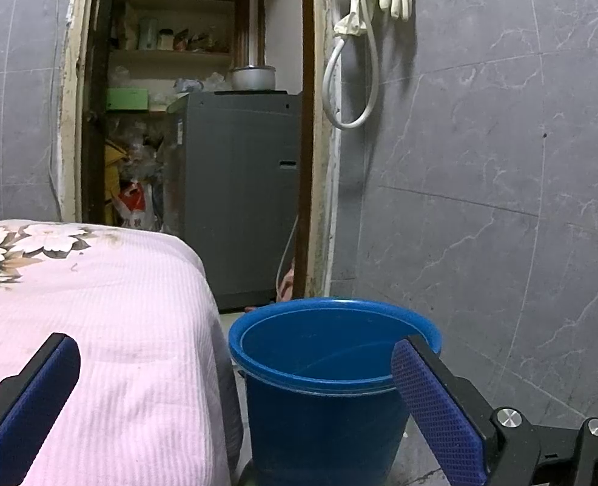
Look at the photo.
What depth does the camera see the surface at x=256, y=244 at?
Approx. 1.41 m
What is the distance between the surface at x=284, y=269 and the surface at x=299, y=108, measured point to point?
Approx. 0.63 m
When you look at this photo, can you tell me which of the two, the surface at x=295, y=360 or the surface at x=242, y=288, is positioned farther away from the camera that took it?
The surface at x=242, y=288
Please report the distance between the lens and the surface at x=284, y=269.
Approx. 1.45 m
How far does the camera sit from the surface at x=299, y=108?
Approx. 1.39 m
